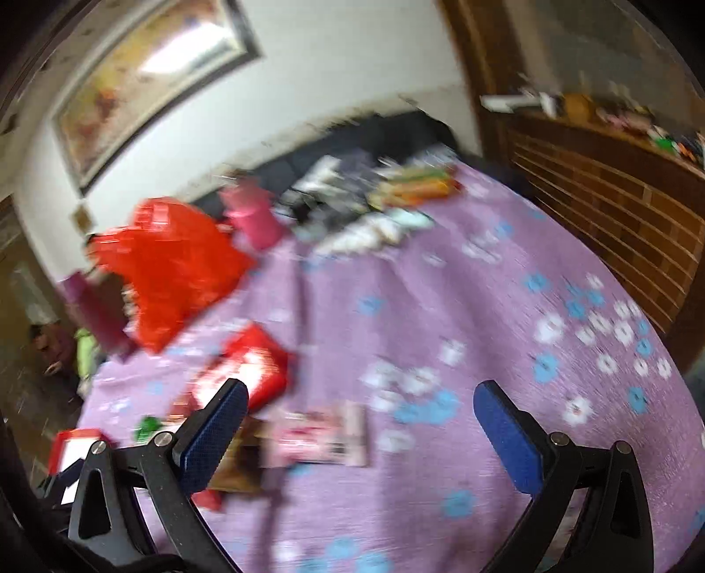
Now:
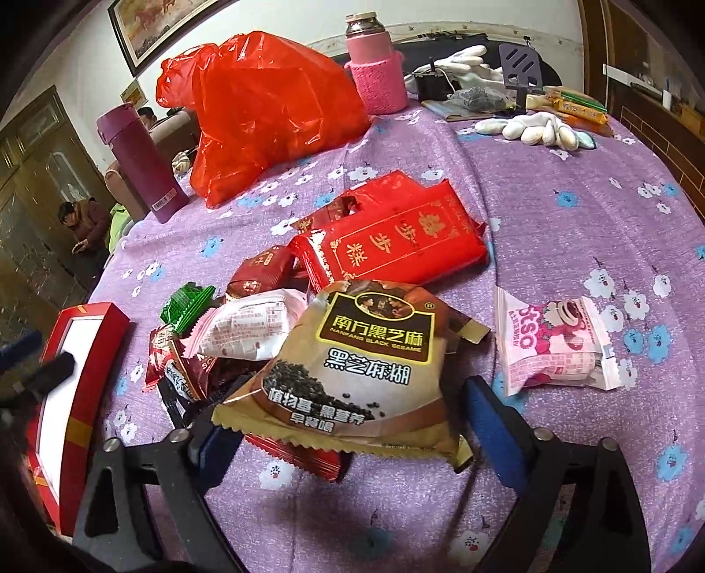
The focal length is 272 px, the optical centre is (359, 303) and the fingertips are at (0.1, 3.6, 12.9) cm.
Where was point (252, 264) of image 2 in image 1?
[178, 403]
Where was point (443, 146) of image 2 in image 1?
[288, 286]
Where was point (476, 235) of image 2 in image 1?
[277, 371]
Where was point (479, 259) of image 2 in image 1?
[283, 384]
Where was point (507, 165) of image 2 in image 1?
[332, 288]
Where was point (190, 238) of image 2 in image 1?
[143, 381]
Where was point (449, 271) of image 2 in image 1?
[267, 396]
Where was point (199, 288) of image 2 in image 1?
[154, 418]
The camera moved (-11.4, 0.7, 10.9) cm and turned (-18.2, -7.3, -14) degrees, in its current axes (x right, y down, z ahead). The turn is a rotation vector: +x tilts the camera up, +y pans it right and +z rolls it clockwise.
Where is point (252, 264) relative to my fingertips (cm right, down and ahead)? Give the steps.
In image 1: (178, 403)
Lens distortion: too large to triangulate
Depth by eye ≈ 16.9 cm
Right of the camera ≈ -7.1 cm
Down from the camera ≈ -2.6 cm
Offset = (right, down, depth) - fingertips = (-7.1, -2.6, 16.9) - (0.1, 3.6, 12.9) = (-7.2, -6.2, 4.0) cm
Is that point where the fingertips would close? no
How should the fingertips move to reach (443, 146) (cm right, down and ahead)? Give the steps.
In image 1: (288, 286)
Lens distortion: too large to triangulate
Depth by eye ≈ 23.2 cm
Right of the camera ≈ 8.4 cm
Down from the camera ≈ -15.8 cm
Offset = (right, down, depth) - fingertips = (8.4, -15.8, 23.2) - (0.1, 3.6, 12.9) = (8.3, -19.4, 10.3) cm
Is that point where the fingertips would close? no
